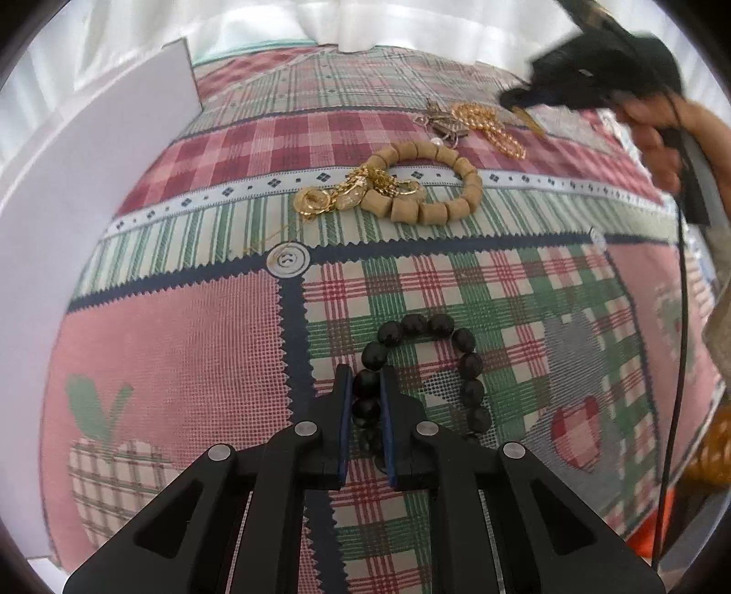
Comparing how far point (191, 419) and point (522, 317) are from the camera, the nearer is point (191, 419).
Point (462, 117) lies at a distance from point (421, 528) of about 32.3 centimetres.
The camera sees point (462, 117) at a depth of 22.5 centimetres.
